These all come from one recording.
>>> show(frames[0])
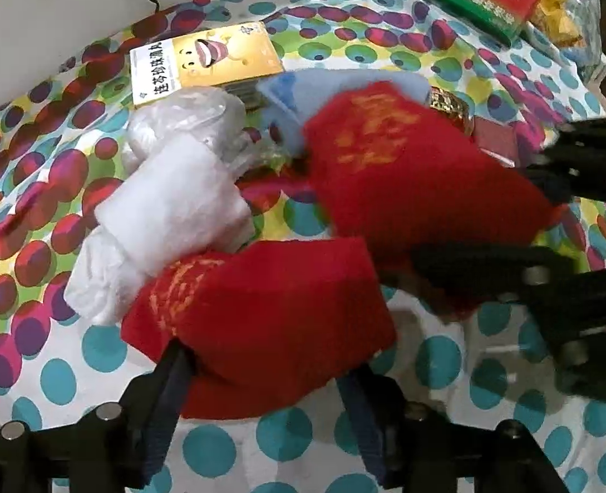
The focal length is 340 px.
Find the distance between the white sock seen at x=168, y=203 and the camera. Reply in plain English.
The picture puts the white sock seen at x=168, y=203 at a depth of 4.2 in.
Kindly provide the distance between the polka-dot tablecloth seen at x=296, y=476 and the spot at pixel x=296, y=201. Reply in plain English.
A string stretched from the polka-dot tablecloth seen at x=296, y=476 to the spot at pixel x=296, y=201 would measure 5.1 in.
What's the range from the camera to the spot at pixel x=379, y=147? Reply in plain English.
The camera sees the spot at pixel x=379, y=147 at a depth of 4.4 in.
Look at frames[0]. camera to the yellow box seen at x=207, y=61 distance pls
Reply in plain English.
The distance from the camera to the yellow box seen at x=207, y=61 is 6.6 in.
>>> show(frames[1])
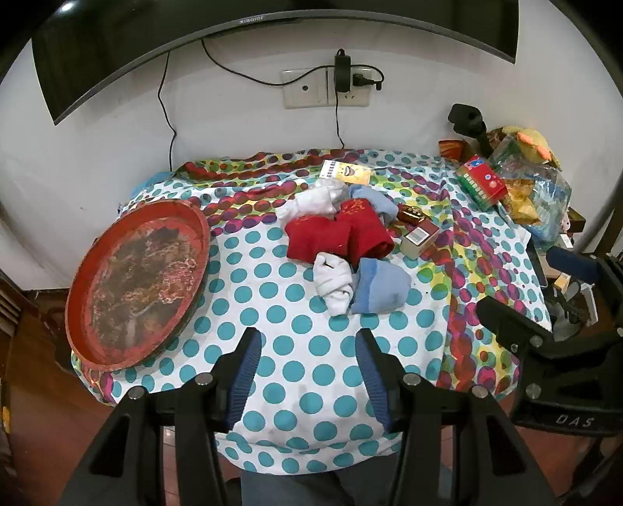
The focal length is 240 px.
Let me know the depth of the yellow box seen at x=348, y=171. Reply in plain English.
The depth of the yellow box seen at x=348, y=171 is 15.3 in.
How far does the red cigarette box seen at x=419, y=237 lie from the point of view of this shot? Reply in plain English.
Relative to the camera, the red cigarette box seen at x=419, y=237 sits at a depth of 11.9 in.
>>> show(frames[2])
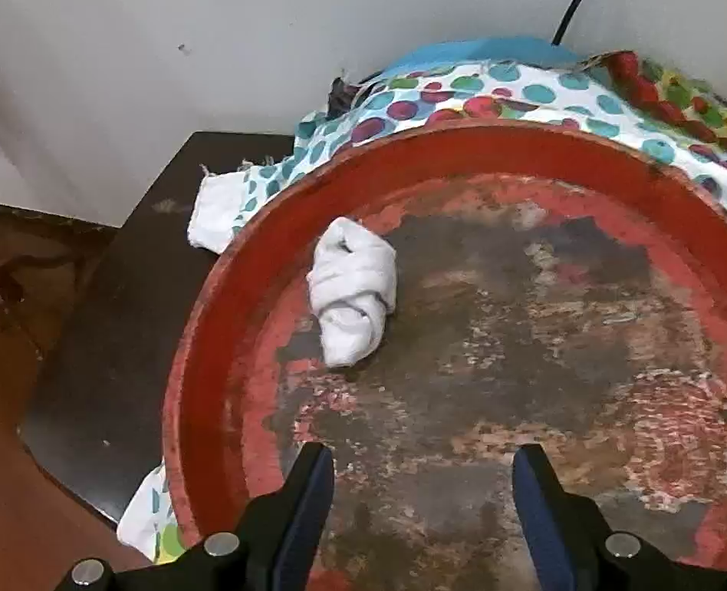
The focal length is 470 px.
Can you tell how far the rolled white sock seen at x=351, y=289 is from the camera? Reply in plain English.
The range from the camera to the rolled white sock seen at x=351, y=289 is 8.7 in.
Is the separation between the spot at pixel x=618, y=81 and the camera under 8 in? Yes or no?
No.
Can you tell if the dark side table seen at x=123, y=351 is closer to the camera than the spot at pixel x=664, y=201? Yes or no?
No.
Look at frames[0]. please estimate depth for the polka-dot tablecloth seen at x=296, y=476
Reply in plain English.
Relative to the camera, the polka-dot tablecloth seen at x=296, y=476 sits at a depth of 4.8 in.
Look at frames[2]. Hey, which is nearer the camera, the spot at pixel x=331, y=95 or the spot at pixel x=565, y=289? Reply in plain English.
Of the spot at pixel x=331, y=95 and the spot at pixel x=565, y=289, the shallower in depth is the spot at pixel x=565, y=289.
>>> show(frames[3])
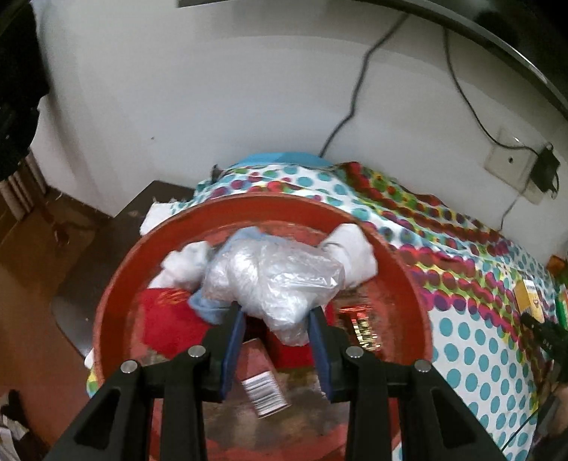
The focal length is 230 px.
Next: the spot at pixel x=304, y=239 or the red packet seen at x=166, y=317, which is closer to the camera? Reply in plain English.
In the depth comparison of the spot at pixel x=304, y=239 and the red packet seen at x=166, y=317, the closer one is the red packet seen at x=166, y=317.
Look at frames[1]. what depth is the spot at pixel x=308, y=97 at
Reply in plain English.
The depth of the spot at pixel x=308, y=97 is 15.0 in.
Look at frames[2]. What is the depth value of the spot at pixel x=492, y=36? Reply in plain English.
The spot at pixel x=492, y=36 appears at a camera distance of 14.7 in.
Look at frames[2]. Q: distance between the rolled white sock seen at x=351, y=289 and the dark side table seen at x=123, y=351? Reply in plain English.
The distance of the rolled white sock seen at x=351, y=289 from the dark side table seen at x=123, y=351 is about 13.9 in.
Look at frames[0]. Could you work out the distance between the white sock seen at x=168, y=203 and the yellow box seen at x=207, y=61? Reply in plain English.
The vector from the white sock seen at x=168, y=203 to the yellow box seen at x=207, y=61 has a length of 4.3 in.
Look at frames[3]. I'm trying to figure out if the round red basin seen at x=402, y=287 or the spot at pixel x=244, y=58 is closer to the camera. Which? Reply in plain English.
Between the round red basin seen at x=402, y=287 and the spot at pixel x=244, y=58, the one more in the foreground is the round red basin seen at x=402, y=287.
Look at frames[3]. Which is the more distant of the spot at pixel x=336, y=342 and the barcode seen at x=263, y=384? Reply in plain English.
Looking at the spot at pixel x=336, y=342 and the barcode seen at x=263, y=384, the one further back is the barcode seen at x=263, y=384.
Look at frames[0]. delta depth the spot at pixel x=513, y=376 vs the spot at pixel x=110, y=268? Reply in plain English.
The camera's distance to the spot at pixel x=513, y=376 is greater than its distance to the spot at pixel x=110, y=268 by 1.5 in.
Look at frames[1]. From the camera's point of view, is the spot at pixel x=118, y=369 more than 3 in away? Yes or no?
Yes.
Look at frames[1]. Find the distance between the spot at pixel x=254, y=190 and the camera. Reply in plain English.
The range from the camera to the spot at pixel x=254, y=190 is 16.3 in.
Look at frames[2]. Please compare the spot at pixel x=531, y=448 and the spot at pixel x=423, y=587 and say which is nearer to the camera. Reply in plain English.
Of the spot at pixel x=531, y=448 and the spot at pixel x=423, y=587, the lower depth value goes to the spot at pixel x=531, y=448.
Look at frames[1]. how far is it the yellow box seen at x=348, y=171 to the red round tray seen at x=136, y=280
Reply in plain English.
The estimated distance from the red round tray seen at x=136, y=280 to the yellow box seen at x=348, y=171 is 16.2 in.
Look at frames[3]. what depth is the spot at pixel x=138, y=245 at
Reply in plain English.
The depth at the spot at pixel x=138, y=245 is 8.7 in.
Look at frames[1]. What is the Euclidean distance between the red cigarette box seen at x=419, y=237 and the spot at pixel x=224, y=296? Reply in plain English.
distance from the red cigarette box seen at x=419, y=237 to the spot at pixel x=224, y=296 is roughly 10.9 in
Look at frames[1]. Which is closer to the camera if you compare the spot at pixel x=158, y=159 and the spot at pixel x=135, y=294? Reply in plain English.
Comparing the spot at pixel x=158, y=159 with the spot at pixel x=135, y=294, the nearer to the camera is the spot at pixel x=135, y=294.
